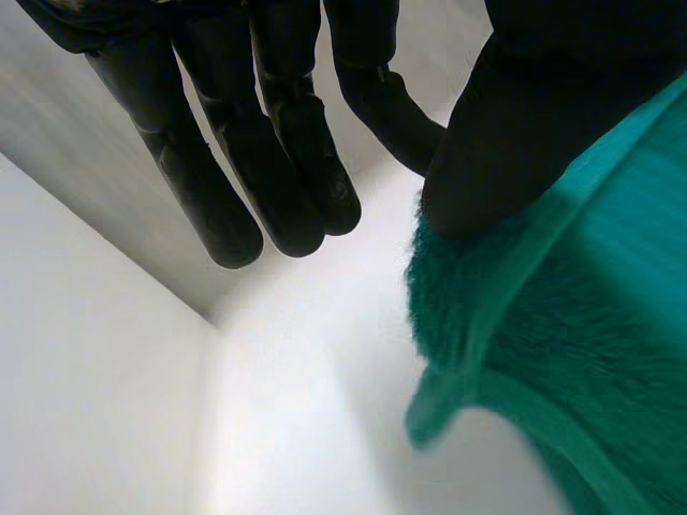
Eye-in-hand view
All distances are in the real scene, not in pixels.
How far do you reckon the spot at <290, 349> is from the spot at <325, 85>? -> Around 36 cm, point to point.
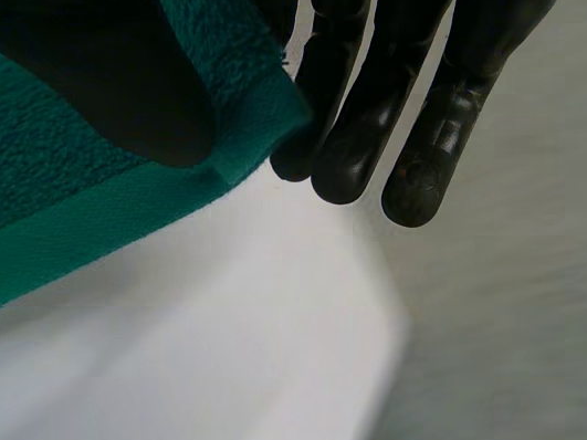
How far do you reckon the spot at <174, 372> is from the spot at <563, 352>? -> Around 54 cm, point to point.
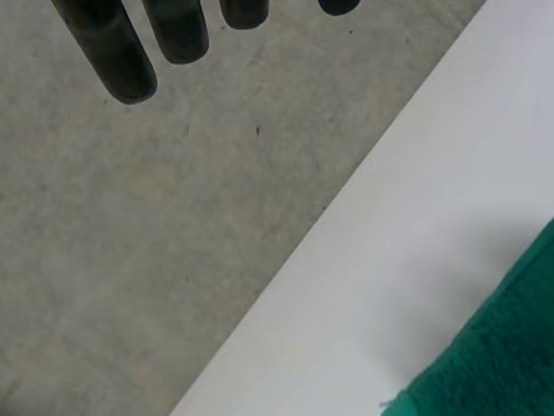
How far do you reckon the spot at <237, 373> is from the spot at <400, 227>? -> Around 20 cm, point to point.
